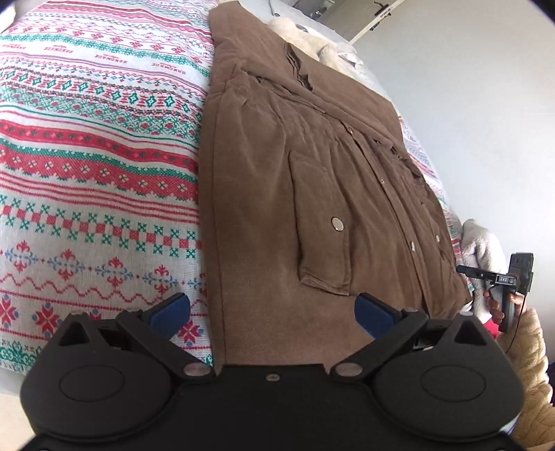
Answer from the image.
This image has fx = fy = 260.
What is the distance between the camera and the spot at pixel column 97, row 135? Round it.
Answer:
14cm
Can you see the patterned bedspread?
Answer:
Yes
Estimate the real-world distance between the spot at pixel column 221, row 393 and the spot at pixel column 203, row 181. Round it.
Answer:
15cm
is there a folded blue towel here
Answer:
No
Please tell me the depth of the brown coat near column 278, row 194 as seen from the camera. Round it.
Answer:
21cm
